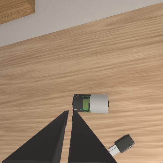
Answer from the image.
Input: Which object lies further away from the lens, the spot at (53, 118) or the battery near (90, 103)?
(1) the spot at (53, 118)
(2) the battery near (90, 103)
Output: 1
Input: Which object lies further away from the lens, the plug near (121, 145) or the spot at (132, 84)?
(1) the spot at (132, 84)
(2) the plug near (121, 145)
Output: 1
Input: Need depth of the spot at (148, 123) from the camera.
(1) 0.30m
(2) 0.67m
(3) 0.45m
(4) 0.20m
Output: 4
